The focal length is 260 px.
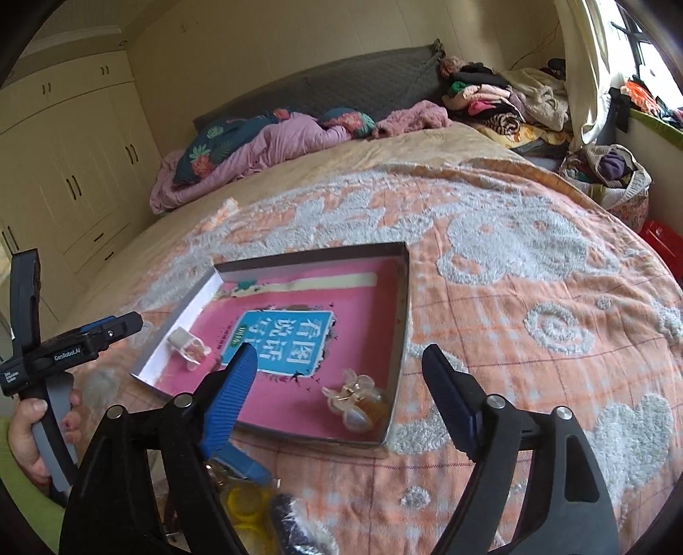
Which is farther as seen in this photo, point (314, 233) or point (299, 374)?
point (314, 233)

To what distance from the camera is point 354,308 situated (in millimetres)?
282

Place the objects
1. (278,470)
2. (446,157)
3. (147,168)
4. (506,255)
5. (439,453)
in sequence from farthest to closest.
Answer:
1. (147,168)
2. (446,157)
3. (506,255)
4. (278,470)
5. (439,453)

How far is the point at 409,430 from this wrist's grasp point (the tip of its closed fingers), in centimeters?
9.4

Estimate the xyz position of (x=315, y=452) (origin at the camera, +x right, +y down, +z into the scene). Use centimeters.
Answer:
(-1.8, 13.0, 16.8)

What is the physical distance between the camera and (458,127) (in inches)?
39.60

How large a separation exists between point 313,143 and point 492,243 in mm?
1250

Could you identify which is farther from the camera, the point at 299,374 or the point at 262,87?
the point at 262,87

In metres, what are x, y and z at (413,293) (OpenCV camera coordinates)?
(0.080, 0.014, 0.277)

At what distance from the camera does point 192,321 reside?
339mm

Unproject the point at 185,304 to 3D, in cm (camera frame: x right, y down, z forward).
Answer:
(-22.3, 3.5, 33.4)

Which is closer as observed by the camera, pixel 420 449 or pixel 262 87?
pixel 420 449

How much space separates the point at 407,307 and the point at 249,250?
1.104 feet

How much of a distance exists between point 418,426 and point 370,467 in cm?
4.6

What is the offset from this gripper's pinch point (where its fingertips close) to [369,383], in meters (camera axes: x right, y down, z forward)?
(0.019, 0.034, 0.041)

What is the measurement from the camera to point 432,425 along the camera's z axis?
0.522 feet

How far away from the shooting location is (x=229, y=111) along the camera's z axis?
1.753 m

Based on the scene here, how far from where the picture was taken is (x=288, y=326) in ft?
0.924

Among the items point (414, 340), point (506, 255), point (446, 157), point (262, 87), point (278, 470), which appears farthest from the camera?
point (262, 87)

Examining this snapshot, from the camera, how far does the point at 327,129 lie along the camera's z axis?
4.331ft

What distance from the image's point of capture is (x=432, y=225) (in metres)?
0.380

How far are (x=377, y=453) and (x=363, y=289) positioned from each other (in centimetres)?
18.6

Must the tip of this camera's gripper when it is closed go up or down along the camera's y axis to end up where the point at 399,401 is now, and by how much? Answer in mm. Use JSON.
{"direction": "down", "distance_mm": 57}

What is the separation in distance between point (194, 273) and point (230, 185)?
1.037 meters

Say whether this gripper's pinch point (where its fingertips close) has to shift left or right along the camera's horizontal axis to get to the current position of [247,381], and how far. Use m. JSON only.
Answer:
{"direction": "left", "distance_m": 0.040}

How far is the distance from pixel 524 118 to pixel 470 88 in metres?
0.352

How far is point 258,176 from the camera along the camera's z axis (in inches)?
47.28
